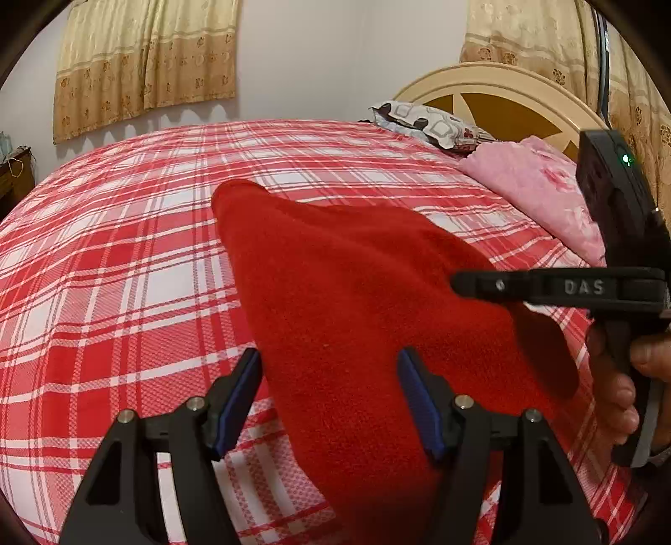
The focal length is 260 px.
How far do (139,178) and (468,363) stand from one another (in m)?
0.543

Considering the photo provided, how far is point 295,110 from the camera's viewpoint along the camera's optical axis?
168.3 centimetres

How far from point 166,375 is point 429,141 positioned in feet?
3.387

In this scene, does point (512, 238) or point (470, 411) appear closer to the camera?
point (470, 411)

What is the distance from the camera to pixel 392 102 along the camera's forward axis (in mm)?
993

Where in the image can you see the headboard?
(495, 90)

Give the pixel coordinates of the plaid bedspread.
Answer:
(105, 273)

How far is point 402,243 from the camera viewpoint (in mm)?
190

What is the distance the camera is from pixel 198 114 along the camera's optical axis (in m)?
1.398

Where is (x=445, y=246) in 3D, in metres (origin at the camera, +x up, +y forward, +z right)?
(0.033, 0.201, 0.100)

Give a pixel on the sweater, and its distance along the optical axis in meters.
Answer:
(357, 302), 0.139 meters

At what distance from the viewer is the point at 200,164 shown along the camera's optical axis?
1.332 ft

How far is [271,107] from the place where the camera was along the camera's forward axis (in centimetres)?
159.8

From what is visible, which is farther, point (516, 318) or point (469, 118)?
point (469, 118)

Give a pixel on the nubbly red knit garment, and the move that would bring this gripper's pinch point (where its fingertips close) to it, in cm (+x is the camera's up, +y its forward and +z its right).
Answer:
(336,302), offset (2.6, 0.6, 0.5)

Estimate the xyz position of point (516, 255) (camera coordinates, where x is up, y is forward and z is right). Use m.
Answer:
(0.044, 0.298, 0.275)

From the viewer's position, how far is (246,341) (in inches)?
6.32

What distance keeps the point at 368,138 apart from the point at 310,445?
865 mm

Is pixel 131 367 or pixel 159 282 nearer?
pixel 131 367

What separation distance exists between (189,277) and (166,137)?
0.809 m

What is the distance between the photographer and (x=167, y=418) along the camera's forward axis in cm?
6.8
